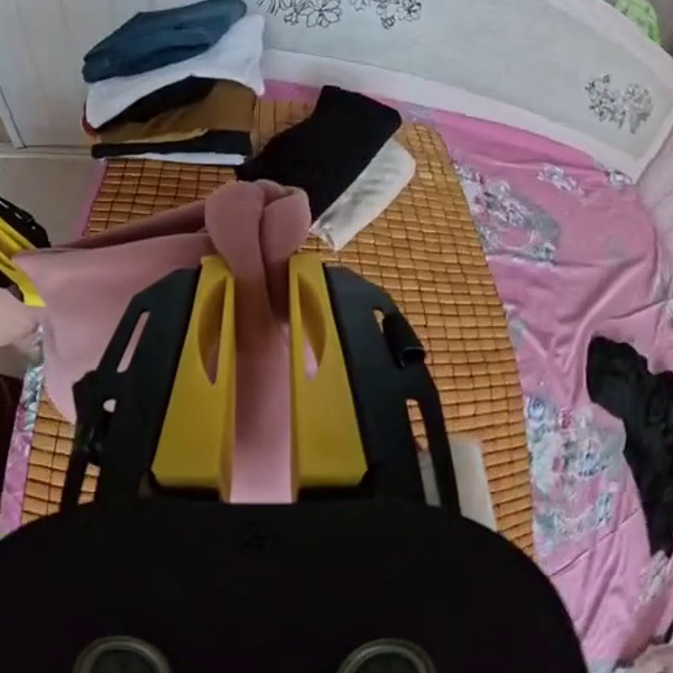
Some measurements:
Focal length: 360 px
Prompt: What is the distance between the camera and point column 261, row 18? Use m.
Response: The range from the camera to point column 261, row 18 is 0.51 metres.

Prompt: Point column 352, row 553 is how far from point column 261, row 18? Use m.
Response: Straight-line distance, point column 261, row 18 to point column 352, row 553: 0.80 metres.

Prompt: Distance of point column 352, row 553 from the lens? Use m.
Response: Point column 352, row 553 appears at a camera distance of 0.05 metres.

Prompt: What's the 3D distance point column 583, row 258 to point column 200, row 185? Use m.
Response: The direct distance between point column 583, row 258 and point column 200, row 185 works out to 1.00 metres.

